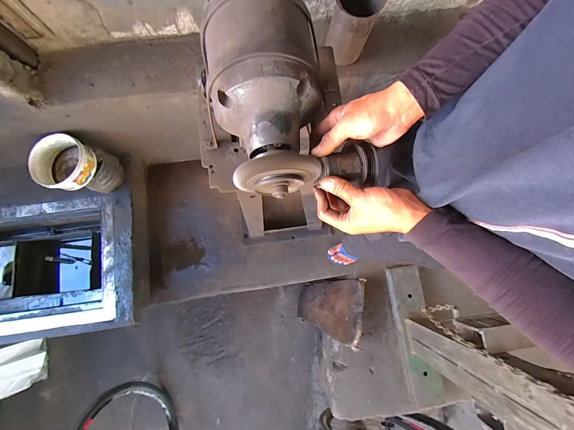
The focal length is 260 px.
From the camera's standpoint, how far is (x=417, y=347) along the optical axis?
3.574ft

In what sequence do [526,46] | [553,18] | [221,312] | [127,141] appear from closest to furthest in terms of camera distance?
[553,18] → [526,46] → [127,141] → [221,312]

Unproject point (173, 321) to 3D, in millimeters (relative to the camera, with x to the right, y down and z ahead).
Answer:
(-884, 825, 2052)

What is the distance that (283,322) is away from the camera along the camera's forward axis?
2067mm

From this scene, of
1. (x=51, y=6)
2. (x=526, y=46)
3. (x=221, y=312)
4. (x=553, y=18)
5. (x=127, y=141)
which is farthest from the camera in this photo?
(x=221, y=312)

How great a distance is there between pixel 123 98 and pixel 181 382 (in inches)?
80.12

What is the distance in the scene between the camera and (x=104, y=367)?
2123 millimetres

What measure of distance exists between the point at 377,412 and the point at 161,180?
1.493 meters

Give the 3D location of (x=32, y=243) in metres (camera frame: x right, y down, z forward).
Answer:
(-1.358, 0.153, 1.411)

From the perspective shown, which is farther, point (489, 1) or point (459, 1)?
point (459, 1)

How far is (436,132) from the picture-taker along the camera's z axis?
1.172 feet

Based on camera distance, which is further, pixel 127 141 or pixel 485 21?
pixel 127 141

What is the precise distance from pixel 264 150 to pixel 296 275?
1.020 m

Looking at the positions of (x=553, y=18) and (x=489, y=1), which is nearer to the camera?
(x=553, y=18)

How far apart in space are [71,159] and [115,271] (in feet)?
1.641

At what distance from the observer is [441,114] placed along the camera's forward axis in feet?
1.169

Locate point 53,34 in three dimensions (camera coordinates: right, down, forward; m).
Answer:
(-0.694, -0.537, 0.784)

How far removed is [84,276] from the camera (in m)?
1.352

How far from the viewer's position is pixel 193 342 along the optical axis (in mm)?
2068

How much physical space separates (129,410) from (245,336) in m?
1.003

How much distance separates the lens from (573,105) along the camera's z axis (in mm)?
196

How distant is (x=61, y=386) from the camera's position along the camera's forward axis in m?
1.941

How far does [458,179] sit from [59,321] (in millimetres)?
1514
